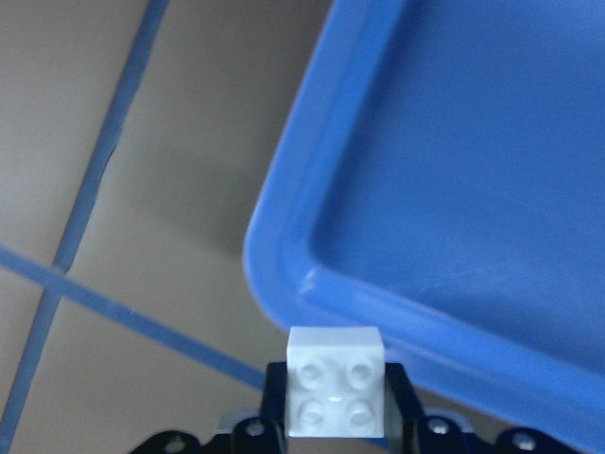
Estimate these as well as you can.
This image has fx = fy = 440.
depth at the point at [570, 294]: 208 millimetres.
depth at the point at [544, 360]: 209 millimetres.
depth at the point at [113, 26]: 216 millimetres.
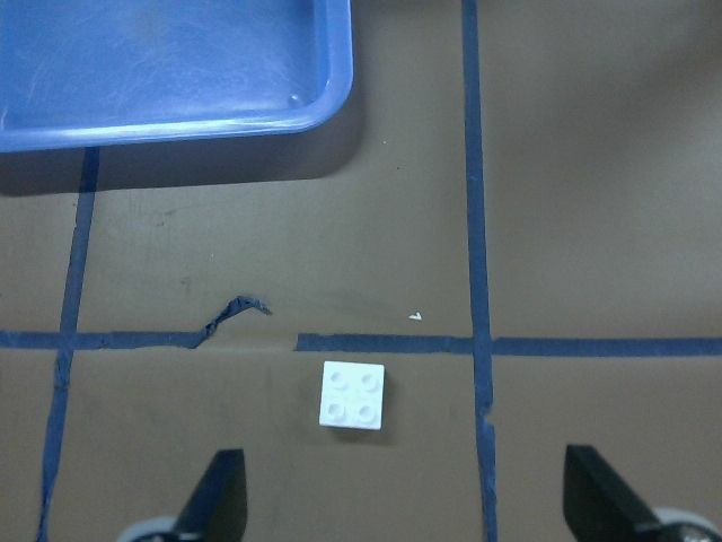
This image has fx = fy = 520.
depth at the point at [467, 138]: 318 millimetres.
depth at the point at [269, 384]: 292 millimetres.
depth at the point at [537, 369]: 286 millimetres.
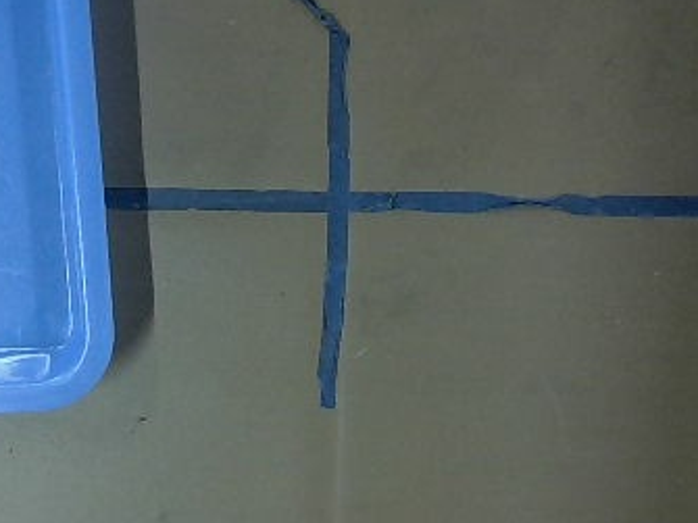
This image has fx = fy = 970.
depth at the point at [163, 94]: 450 millimetres.
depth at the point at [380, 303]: 471 millimetres.
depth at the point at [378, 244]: 467 millimetres.
